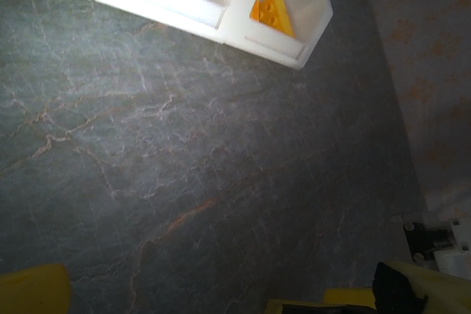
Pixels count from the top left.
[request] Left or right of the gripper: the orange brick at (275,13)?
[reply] right
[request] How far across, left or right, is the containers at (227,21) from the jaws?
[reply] right 0.6 cm
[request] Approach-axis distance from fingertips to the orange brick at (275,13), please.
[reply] 32.4 cm
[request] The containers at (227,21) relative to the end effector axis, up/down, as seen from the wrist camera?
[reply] up 6.5 cm
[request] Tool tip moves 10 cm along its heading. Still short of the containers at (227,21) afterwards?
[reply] yes
